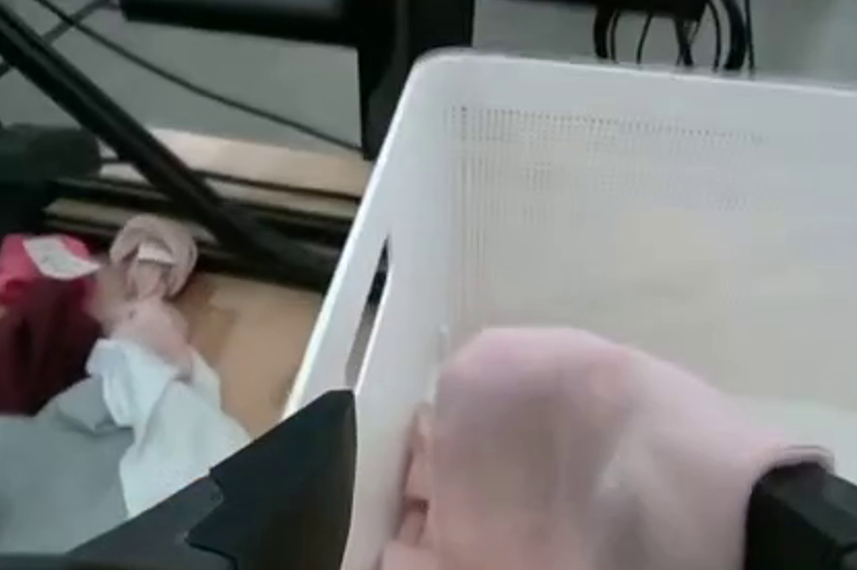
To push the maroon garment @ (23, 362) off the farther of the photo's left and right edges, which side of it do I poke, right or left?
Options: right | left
left
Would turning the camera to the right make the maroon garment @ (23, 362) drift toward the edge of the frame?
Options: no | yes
yes
